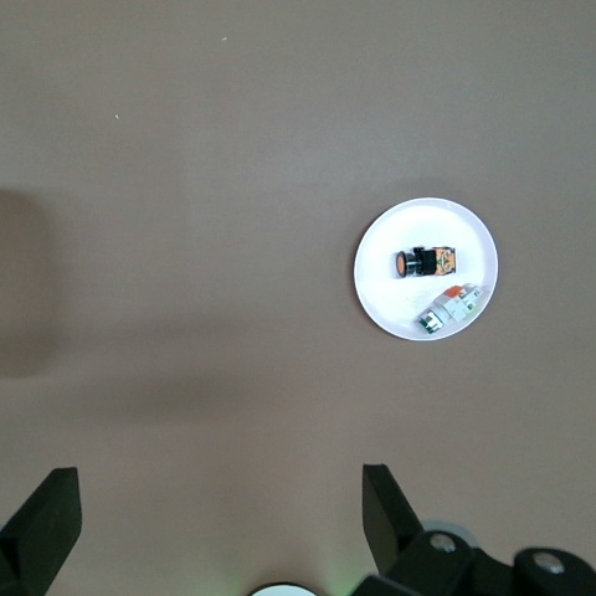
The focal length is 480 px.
Input: I'm wondering whether the white plate at column 394, row 301 is less wide than 10 cm.
Output: Nope
Input: What distance is the white plate at column 394, row 301 from the camera at in cm? Reply in plain English.
Output: It's roughly 63.6 cm from the lens.
